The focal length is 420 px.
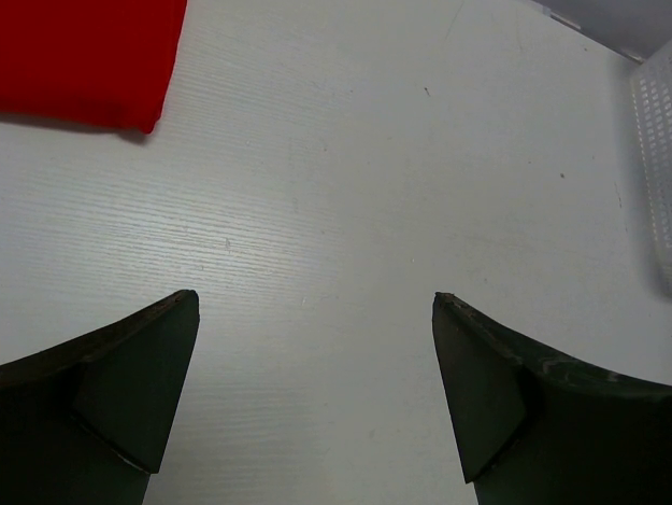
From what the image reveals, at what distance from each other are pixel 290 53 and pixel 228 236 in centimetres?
17.5

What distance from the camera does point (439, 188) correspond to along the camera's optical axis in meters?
0.416

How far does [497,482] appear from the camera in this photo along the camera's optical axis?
92 mm

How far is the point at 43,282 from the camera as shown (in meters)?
0.258

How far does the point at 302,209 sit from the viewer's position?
346 millimetres

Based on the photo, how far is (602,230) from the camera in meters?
0.522

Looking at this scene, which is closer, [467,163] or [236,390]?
[236,390]

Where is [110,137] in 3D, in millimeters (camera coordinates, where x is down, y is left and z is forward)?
(-80, 158, 290)

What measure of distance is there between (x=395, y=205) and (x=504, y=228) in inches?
5.44

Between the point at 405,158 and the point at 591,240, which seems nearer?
the point at 405,158

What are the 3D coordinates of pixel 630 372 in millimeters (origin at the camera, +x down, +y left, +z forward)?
(142, -349, 501)

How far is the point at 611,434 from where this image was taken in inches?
2.17

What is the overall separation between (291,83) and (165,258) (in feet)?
0.605

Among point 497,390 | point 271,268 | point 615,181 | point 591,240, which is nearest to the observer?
point 497,390

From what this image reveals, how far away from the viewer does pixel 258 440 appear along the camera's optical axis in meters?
0.300

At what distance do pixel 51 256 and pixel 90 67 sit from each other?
0.407 ft

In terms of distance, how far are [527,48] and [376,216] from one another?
32.6 cm

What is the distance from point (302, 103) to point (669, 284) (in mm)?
546

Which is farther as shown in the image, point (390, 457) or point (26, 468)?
point (390, 457)

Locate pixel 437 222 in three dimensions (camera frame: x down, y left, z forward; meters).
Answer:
(-0.029, -0.097, 0.407)

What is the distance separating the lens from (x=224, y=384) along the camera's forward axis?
29.6cm

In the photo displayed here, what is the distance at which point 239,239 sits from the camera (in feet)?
1.046

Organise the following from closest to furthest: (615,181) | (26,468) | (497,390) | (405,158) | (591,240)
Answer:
(26,468), (497,390), (405,158), (591,240), (615,181)
